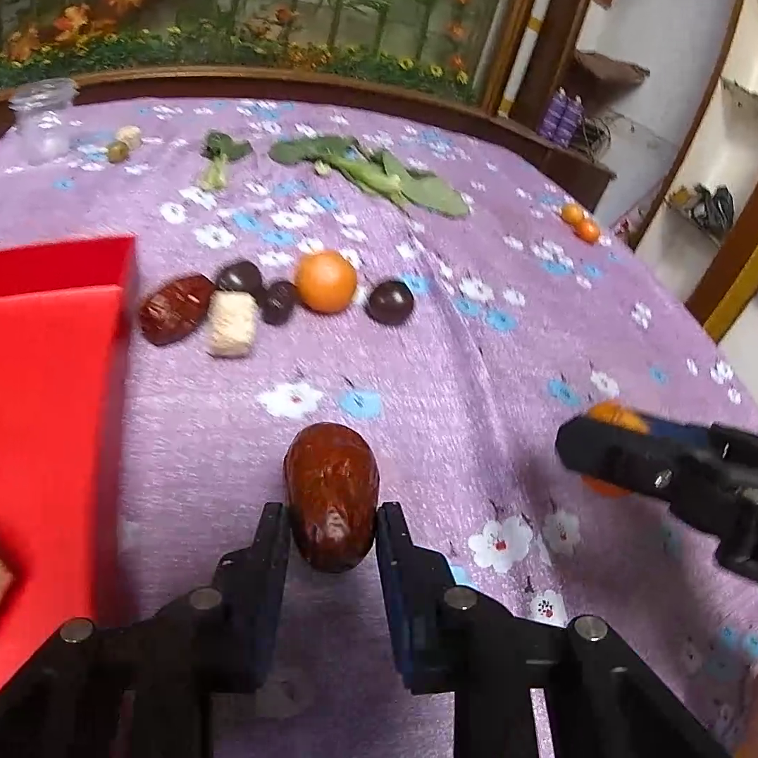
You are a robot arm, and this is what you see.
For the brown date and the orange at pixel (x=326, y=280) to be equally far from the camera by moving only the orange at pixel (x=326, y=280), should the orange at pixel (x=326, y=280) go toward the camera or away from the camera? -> toward the camera
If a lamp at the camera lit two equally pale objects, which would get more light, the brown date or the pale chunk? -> the brown date
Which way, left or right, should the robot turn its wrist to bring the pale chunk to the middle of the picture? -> left
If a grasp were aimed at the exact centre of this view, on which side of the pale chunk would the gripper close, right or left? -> right
